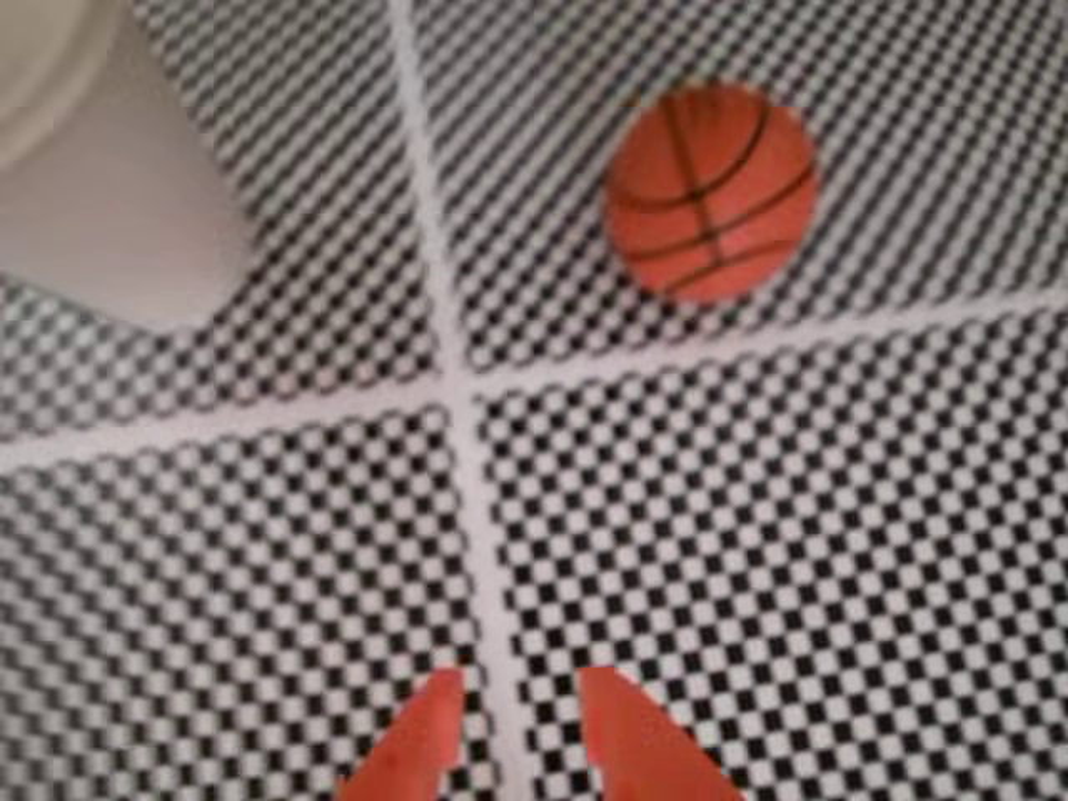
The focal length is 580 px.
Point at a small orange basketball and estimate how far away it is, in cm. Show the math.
Position in the image: (713, 191)
Edge pixels: (618, 149), (800, 240)
Span in pixels = √((800 − 618)² + (240 − 149)²) = 203 px
Real span ≈ 5.4 cm
Distance from the camera = focal length × real span ÷ span in pixels = 580 × 5.4 ÷ 203 = 15.4 cm
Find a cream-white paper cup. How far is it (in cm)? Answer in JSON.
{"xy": [100, 186], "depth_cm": 12.3}
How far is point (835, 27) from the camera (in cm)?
20.7
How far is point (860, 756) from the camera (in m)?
0.166
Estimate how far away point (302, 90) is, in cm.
19.3
